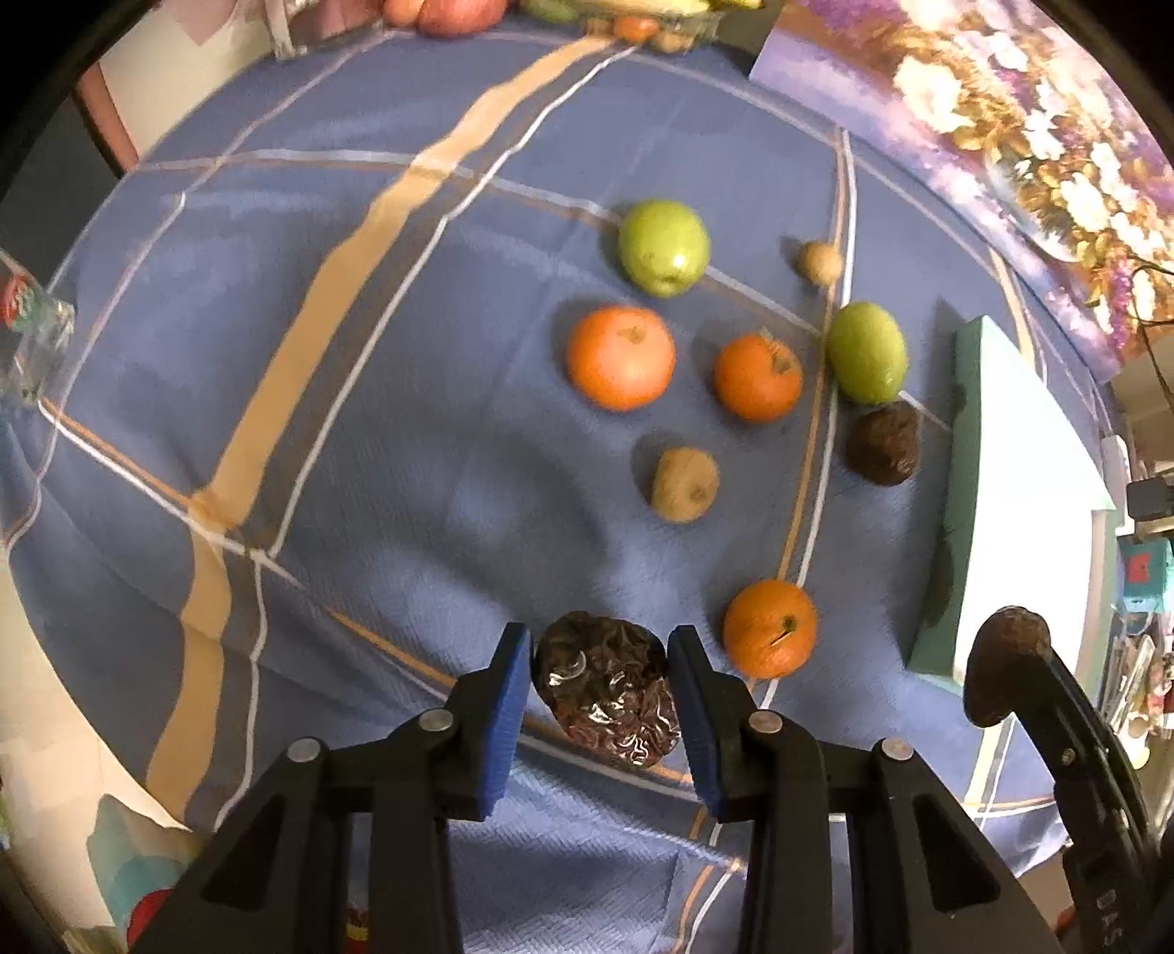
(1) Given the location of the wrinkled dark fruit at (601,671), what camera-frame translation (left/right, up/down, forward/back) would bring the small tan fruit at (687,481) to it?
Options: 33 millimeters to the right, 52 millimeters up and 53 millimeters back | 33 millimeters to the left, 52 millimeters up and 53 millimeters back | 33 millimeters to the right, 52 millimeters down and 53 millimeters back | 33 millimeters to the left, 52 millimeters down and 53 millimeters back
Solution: 33 millimeters to the left, 52 millimeters down and 53 millimeters back
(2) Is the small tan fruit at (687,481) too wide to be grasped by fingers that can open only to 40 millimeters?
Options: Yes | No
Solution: No
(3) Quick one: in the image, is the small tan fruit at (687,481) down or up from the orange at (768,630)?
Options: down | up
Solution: up
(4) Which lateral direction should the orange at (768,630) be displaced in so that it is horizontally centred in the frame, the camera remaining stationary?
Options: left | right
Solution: left
